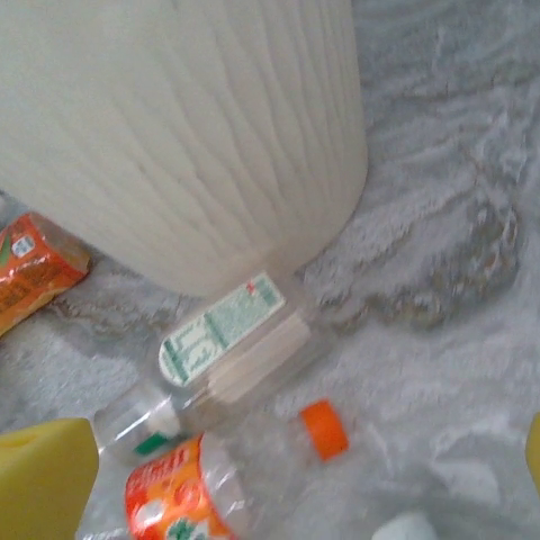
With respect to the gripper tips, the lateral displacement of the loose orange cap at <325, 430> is 0.9 centimetres right.
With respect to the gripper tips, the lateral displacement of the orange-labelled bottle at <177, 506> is 6.3 centimetres left.
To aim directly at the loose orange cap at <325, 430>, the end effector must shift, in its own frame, down.
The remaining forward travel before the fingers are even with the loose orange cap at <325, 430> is 10.3 centimetres.
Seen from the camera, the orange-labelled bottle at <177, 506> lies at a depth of 20.8 centimetres.
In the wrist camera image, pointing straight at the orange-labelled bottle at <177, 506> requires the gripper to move down.
